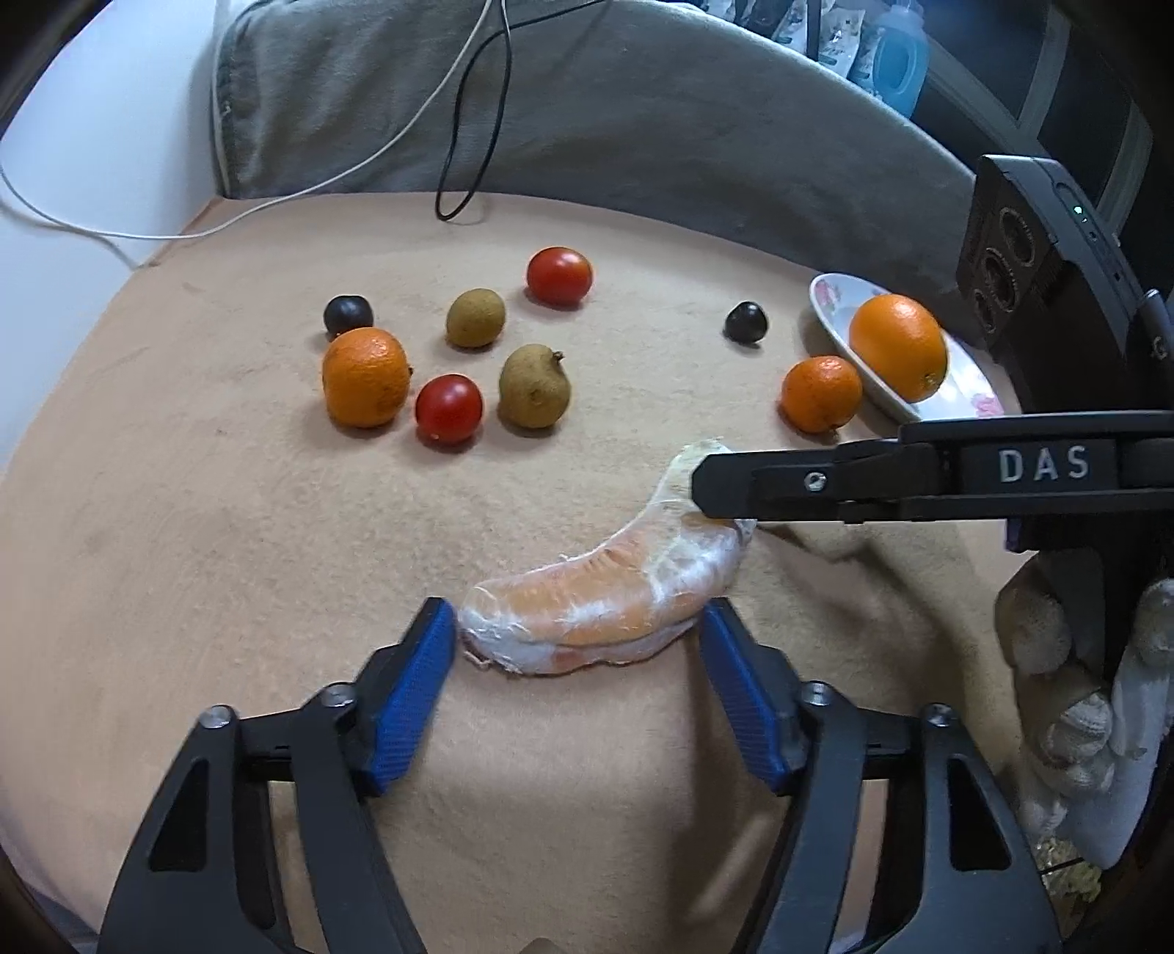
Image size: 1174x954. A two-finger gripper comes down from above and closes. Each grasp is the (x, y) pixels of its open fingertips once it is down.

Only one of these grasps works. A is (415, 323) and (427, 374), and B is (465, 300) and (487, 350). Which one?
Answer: B

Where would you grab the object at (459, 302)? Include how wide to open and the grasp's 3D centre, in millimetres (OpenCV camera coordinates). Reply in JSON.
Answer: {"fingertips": [[433, 325], [515, 316]], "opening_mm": 37, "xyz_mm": [-46, -74, 186]}

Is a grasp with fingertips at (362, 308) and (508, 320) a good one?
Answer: No

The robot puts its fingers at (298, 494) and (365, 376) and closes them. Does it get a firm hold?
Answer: No

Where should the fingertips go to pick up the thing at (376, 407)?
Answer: [[291, 384], [459, 396]]

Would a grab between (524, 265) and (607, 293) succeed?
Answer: Yes

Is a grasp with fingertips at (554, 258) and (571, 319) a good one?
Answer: Yes

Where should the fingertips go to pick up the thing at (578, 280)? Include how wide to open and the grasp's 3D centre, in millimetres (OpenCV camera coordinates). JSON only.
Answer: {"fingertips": [[505, 284], [604, 281]], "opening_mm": 54, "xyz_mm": [-12, -105, 214]}

